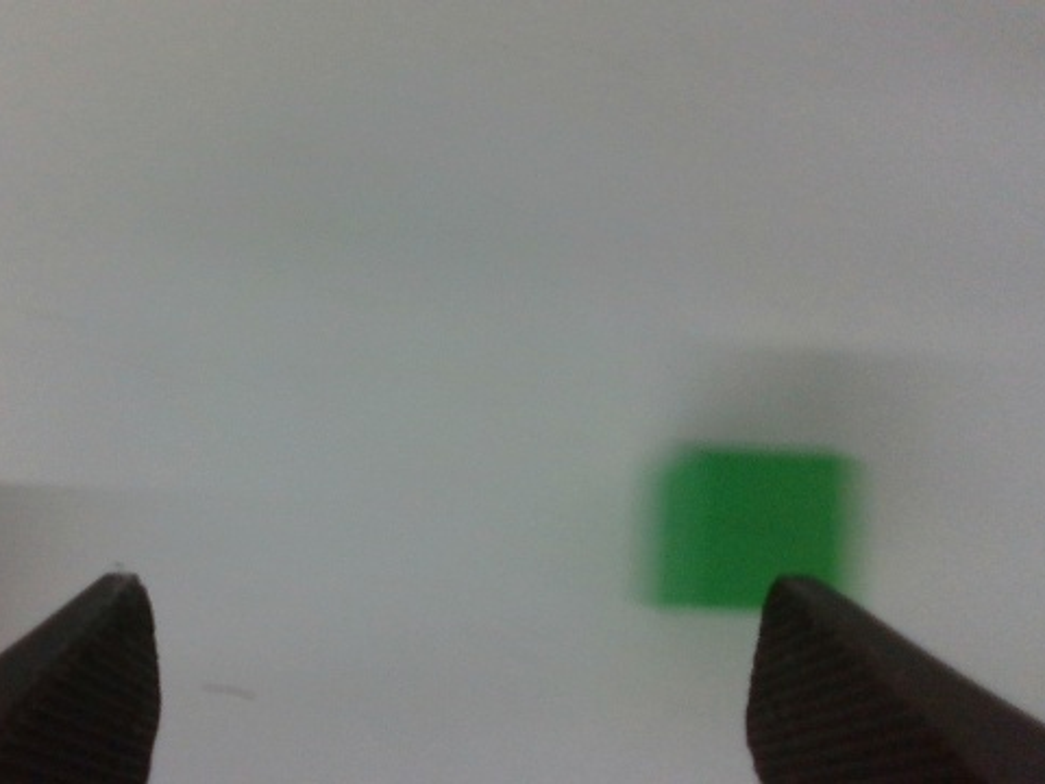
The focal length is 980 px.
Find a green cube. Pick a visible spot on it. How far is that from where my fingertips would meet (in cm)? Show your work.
Where the fingertips would meet: pixel (453, 652), depth ≈ 11.9 cm
Green cube: pixel (754, 501), depth ≈ 29.4 cm
Forward = object depth - fingertip depth = 29.4 - 11.9 = 17.5 cm
Right of the fingertips ≈ 9.9 cm
Down from the fingertips ≈ 0.2 cm
Total distance = sqrt(forward^2 + right^2 + down^2) = sqrt(17.5^2 + 9.9^2 + 0.2^2) = 20.1 cm
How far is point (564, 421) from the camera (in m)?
0.343
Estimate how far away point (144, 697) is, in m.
0.113
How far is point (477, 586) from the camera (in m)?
0.332
